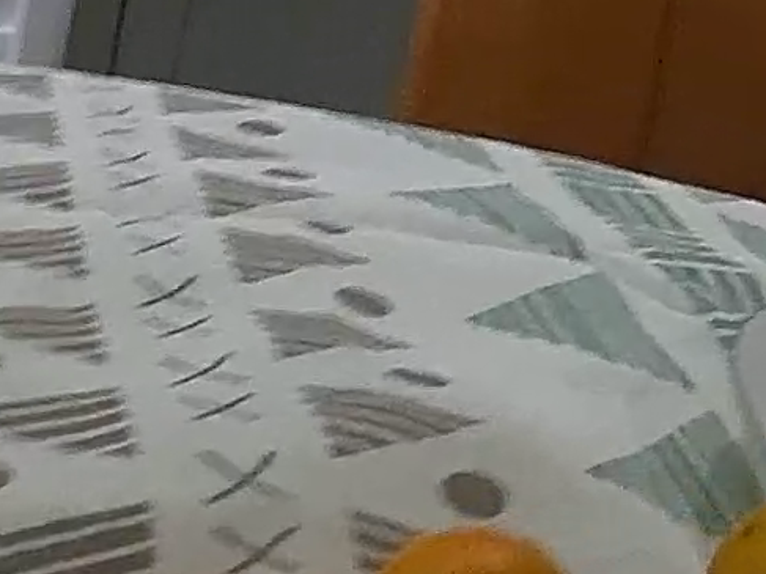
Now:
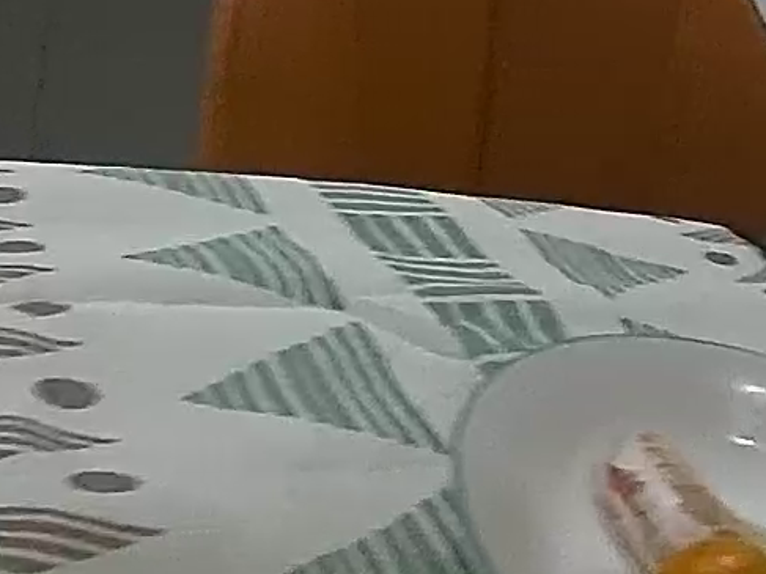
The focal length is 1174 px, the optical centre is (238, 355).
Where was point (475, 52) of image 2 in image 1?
[647, 54]
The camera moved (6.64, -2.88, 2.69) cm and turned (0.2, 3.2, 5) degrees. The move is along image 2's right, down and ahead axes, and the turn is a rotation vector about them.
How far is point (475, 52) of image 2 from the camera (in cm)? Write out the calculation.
Match in image 1: (647, 54)
Lens distortion: too large to triangulate
Depth by eye ≈ 77.7 cm
